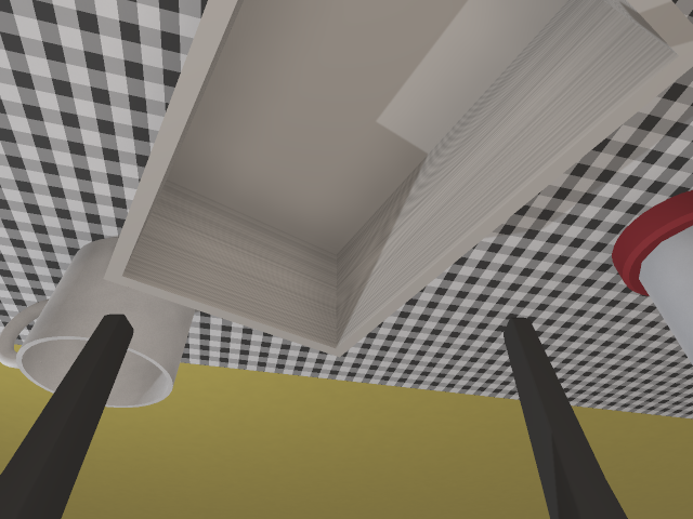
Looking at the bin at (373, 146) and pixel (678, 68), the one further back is the bin at (373, 146).
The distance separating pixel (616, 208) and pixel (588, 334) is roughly 154 millimeters.
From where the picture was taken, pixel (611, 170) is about 260 millimeters away.
